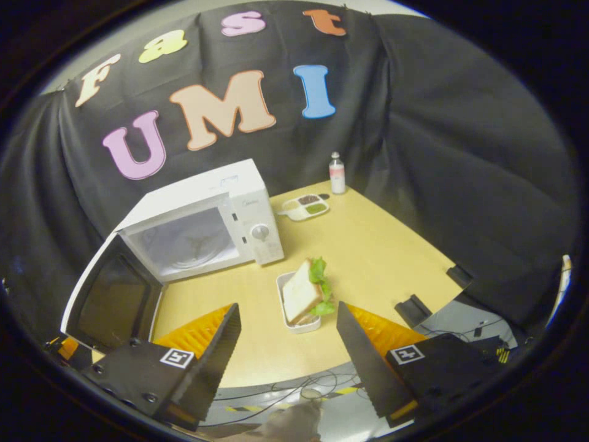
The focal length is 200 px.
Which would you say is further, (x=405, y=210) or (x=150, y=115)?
(x=405, y=210)

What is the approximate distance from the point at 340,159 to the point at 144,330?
1048 millimetres

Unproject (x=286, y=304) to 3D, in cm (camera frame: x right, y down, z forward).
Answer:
(-1.6, 19.7, 37.3)

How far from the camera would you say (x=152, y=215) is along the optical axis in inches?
14.75

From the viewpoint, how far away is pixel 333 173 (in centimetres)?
74.5

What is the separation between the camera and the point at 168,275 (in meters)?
0.478

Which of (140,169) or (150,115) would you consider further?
(140,169)

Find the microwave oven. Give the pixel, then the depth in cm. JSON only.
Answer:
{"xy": [200, 227], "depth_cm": 67.1}

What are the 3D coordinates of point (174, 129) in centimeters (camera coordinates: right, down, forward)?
(-45.0, -40.4, 55.8)

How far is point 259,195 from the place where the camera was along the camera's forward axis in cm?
40.8

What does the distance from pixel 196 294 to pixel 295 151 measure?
2.356 feet

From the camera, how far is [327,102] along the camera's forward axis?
2.223 ft

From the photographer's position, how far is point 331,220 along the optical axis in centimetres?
65.8

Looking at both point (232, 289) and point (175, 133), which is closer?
point (232, 289)

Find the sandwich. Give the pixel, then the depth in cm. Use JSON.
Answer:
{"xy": [308, 294], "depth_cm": 32.1}

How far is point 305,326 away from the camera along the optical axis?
1.026 ft

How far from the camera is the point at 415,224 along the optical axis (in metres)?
0.939

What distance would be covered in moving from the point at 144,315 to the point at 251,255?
1.224ft

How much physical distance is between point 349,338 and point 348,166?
3.046 feet
